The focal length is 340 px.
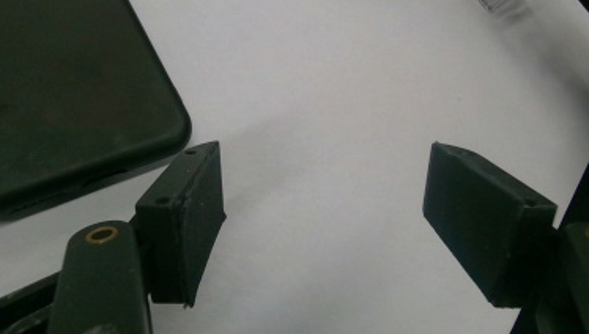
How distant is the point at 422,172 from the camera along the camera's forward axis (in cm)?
20.2

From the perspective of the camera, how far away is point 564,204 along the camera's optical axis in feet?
0.854

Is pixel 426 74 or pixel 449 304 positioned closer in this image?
pixel 449 304

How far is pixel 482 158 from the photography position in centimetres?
9.1

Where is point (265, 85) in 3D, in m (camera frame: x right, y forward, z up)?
(-0.015, 0.172, 0.041)

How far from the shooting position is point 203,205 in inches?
3.28

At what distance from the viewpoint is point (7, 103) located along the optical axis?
10.9 cm

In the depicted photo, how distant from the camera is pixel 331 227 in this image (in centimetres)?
16.1

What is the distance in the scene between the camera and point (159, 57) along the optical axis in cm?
15.1

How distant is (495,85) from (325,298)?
0.231m

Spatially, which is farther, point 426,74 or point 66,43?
point 426,74

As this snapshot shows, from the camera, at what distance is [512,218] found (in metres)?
0.071

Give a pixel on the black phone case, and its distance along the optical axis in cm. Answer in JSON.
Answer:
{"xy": [51, 92], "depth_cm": 11.7}

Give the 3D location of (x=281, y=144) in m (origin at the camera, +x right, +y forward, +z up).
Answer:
(-0.006, 0.164, 0.011)

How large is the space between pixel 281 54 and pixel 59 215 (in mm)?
127

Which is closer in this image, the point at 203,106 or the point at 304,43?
the point at 203,106

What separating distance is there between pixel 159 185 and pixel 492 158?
0.233m

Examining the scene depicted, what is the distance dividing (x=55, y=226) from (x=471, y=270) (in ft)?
0.415
